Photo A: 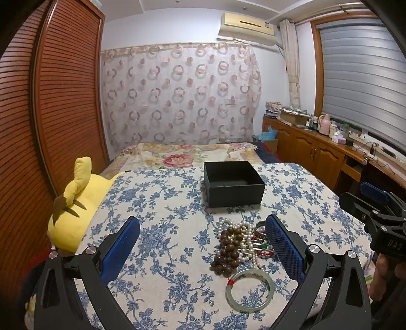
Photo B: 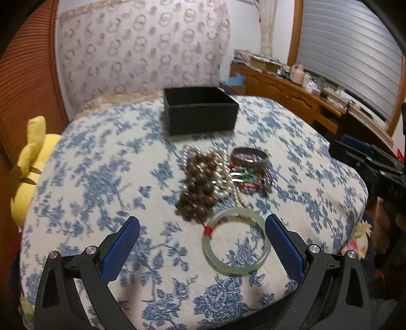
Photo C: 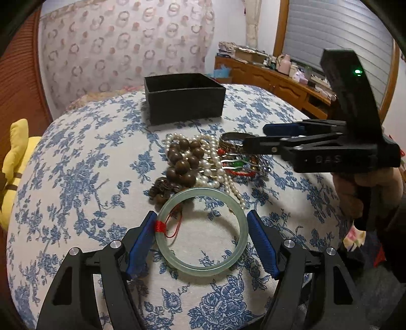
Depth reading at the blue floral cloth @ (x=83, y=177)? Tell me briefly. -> 0.5ft from the camera.
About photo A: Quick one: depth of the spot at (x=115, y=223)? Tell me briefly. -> Looks like 0.9ft.
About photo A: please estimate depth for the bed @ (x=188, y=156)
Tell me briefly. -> Close to 4.4ft.
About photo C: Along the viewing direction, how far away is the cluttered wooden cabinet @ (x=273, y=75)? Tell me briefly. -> Around 4.0ft.
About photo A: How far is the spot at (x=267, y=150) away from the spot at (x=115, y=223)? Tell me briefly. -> Somewhere around 4.8ft.
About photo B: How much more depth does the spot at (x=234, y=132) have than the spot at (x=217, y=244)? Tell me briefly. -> Roughly 0.5ft farther from the camera.
